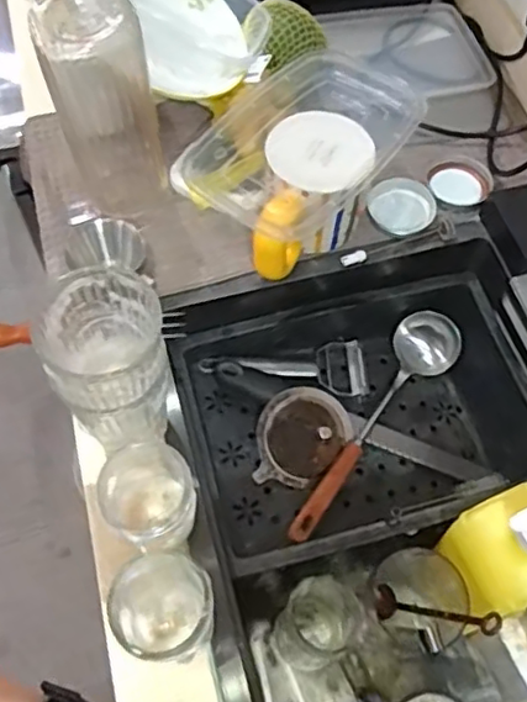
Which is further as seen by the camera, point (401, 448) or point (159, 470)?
point (401, 448)

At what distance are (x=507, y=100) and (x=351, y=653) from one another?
606 millimetres

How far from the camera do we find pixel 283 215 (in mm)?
585

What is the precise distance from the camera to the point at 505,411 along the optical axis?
748 millimetres

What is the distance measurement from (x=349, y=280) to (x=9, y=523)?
40.90 inches

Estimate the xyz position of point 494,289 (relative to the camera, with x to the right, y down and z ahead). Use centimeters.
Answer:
(24.3, -6.5, 74.3)

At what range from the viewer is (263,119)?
66.2 centimetres

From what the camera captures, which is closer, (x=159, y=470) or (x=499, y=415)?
(x=159, y=470)

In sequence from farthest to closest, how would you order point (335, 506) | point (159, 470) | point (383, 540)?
point (335, 506) → point (383, 540) → point (159, 470)

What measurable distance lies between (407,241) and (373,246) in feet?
0.12

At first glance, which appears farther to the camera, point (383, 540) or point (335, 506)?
point (335, 506)

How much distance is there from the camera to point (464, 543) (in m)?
0.59

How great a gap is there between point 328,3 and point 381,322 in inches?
15.40

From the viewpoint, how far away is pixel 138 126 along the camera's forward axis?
653mm

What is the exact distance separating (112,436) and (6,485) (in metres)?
1.00

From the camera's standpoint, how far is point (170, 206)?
0.69 m

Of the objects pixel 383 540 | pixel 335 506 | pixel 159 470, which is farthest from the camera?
pixel 335 506

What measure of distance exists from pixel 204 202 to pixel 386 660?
481mm

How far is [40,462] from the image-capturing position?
1425 millimetres

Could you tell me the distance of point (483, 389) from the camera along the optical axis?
2.487ft

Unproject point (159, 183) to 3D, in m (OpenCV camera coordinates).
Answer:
(-0.101, -0.164, 0.682)

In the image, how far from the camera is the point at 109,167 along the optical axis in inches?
27.23

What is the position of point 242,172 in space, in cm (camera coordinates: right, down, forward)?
(-2.0, -17.3, 67.5)
